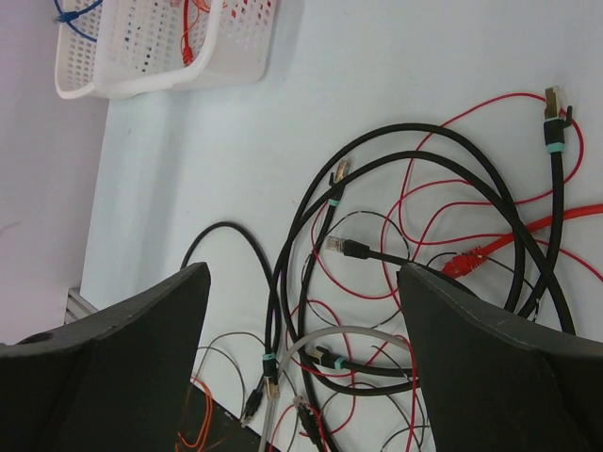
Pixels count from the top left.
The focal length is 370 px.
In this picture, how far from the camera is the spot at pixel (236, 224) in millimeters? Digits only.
441
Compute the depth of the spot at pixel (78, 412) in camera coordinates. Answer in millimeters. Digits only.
65
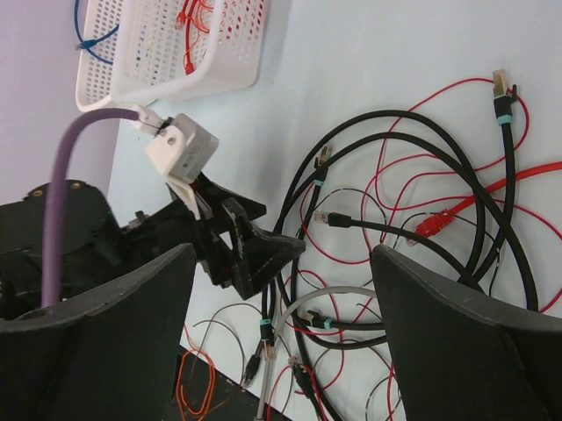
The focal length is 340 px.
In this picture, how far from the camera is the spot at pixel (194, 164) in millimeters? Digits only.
261
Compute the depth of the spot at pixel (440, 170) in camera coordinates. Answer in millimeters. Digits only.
298
